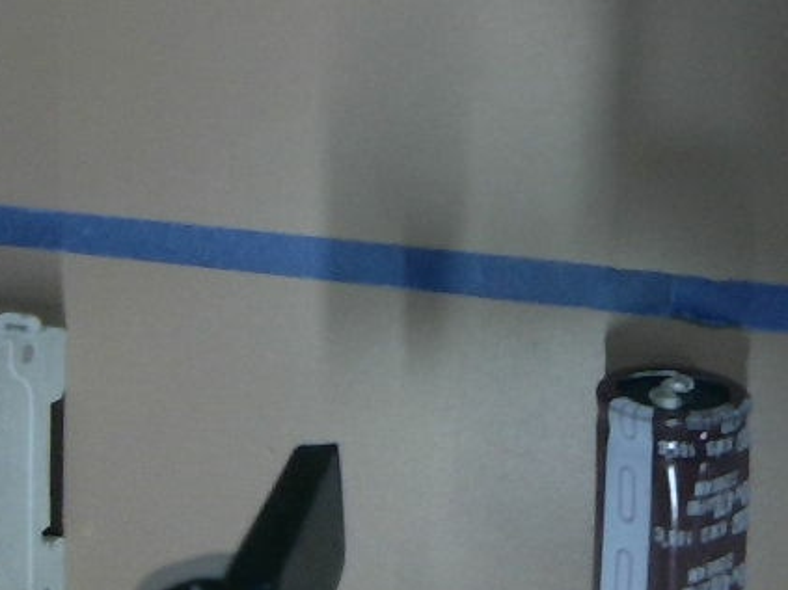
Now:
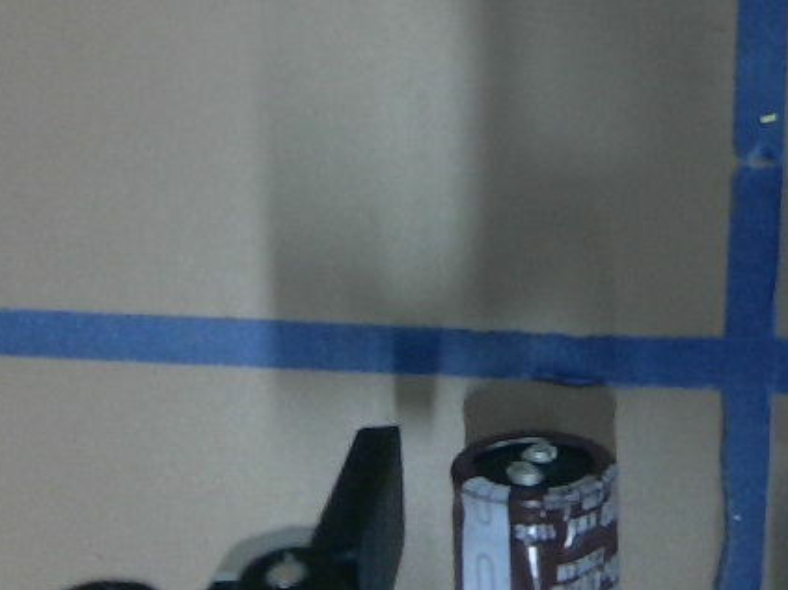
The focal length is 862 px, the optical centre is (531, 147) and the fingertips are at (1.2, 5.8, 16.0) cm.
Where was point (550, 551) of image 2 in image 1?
[689, 468]
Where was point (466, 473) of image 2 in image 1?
[611, 394]
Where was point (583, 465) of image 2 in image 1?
[720, 396]
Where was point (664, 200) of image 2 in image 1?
out of view
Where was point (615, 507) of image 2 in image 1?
[749, 436]
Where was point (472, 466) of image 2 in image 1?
[616, 389]
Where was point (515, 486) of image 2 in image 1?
[657, 408]
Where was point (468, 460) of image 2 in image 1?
[611, 385]
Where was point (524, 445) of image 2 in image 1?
[662, 377]
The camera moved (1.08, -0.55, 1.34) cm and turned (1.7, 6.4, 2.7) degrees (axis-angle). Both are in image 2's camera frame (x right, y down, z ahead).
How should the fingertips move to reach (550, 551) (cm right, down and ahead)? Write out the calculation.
Match in image 1: (689, 468)
Lens distortion: small
Without the rotation = (689, 468) rotated by (-1.7, -6.4, -2.7) degrees = (608, 487)
Disparity in y = 487 - 551 = -64 px
Pixels from centre = 487 - 147 = 340 px
Depth = (focal length × move down - pixels from centre × move ahead) / disparity = (862 × (-0.55) - 340 × 1.34) / (-64) = (-474.1 - 455.6) / (-64) = -929.7 / (-64) = 14.5 cm
Right of the camera = (x - centre x) × depth / focal length = (550 - 531) × 14.5 / 862 = 0.3 cm
Down from the camera = (y - centre y) × depth / focal length = (551 - 147) × 14.5 / 862 = 6.8 cm
Offset = (right, down, depth) - fingertips = (0.3, 6.8, 14.5) - (1.2, 5.8, 16.0) = (-0.9, 1.0, -1.5) cm
Between the fingers? yes
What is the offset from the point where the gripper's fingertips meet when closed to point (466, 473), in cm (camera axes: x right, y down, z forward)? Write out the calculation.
Match in image 1: (611, 394)
Lens distortion: small
Without the rotation = (611, 394) rotated by (-1.7, -6.4, -2.7) degrees = (527, 419)
Disparity in x = 527 - 466 = 61 px
Pixels from centre = 527 - 531 = -4 px
Depth = (focal length × move right - pixels from centre × move ahead) / disparity = (862 × 1.08 - (-4) × 1.34) / 61 = (930.96 - (-5.36)) / 61 = 936.32 / 61 = 15.3 cm
Right of the camera = (x - centre x) × depth / focal length = (466 - 531) × 15.3 / 862 = -1.2 cm
Down from the camera = (y - centre y) × depth / focal length = (473 - 147) × 15.3 / 862 = 5.8 cm
Offset = (right, down, depth) - fingertips = (-1.2, 5.8, 15.3) - (1.2, 5.8, 16.0) = (-2.4, 0.0, -0.7) cm
Between the fingers? maybe
